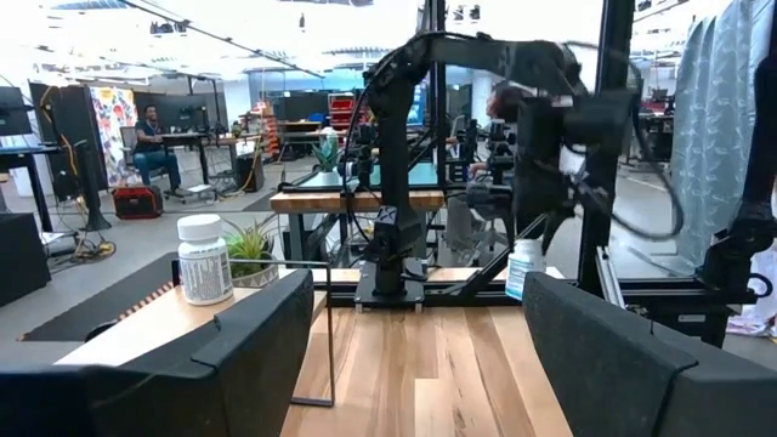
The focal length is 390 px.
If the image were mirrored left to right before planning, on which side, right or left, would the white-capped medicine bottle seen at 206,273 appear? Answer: right
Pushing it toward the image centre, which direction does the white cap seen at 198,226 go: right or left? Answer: right
